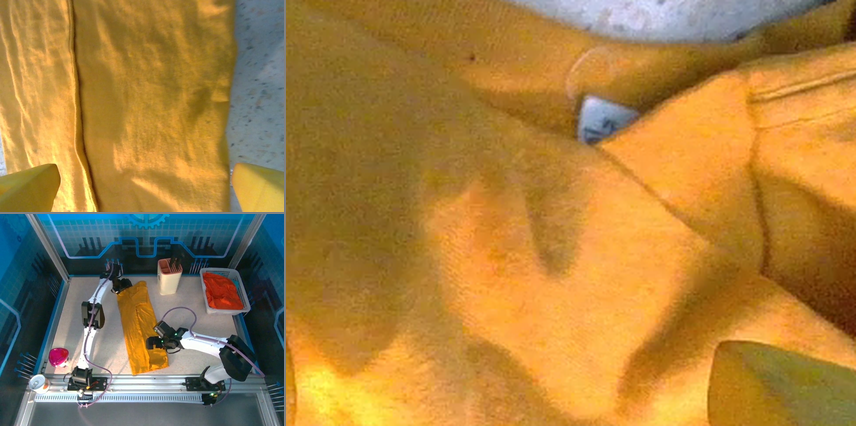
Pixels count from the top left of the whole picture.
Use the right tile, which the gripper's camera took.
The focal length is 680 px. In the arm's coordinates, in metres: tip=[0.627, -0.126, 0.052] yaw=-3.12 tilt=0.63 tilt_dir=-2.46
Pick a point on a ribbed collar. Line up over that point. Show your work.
Ribbed collar: at (456, 40)
Spot straight below the gripper: (470, 351)
Error right in the image ≈ 0.007 m (measured parallel to the ground, though from here the point appears left of the landing spot)
Error up in the image ≈ 0.047 m
Image right, in the arm's axes = (cos(yaw), sin(yaw)) = (cos(-3.12), sin(-3.12)) = (-1.000, -0.022)
Image up, in the arm's axes = (-sin(yaw), cos(yaw)) = (0.022, -1.000)
Move = error right × image right + error up × image up = 0.007 × (-1.000, -0.022) + 0.047 × (0.022, -1.000) = (-0.006, -0.047) m
New position = tip + move = (0.627, -0.126) + (-0.006, -0.047) = (0.621, -0.173) m
Length of the move = √((-0.006)² + (-0.047)²) = 0.047 m
Lined up already (within 0.02 m)? 0.047 ≥ 0.02, so no
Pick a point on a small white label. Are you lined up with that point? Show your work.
Small white label: at (601, 119)
Spot straight below the gripper: (470, 351)
Error right in the image ≈ 0.039 m
Error up in the image ≈ 0.031 m
Image right, in the arm's axes = (cos(yaw), sin(yaw)) = (cos(-3.12), sin(-3.12)) = (-1.000, -0.022)
Image up, in the arm's axes = (-sin(yaw), cos(yaw)) = (0.022, -1.000)
Move = error right × image right + error up × image up = 0.039 × (-1.000, -0.022) + 0.031 × (0.022, -1.000) = (-0.038, -0.032) m
New position = tip + move = (0.627, -0.126) + (-0.038, -0.032) = (0.589, -0.158) m
Length of the move = √((-0.038)² + (-0.032)²) = 0.050 m
Lined up (within 0.02 m)? 0.050 ≥ 0.02, so no
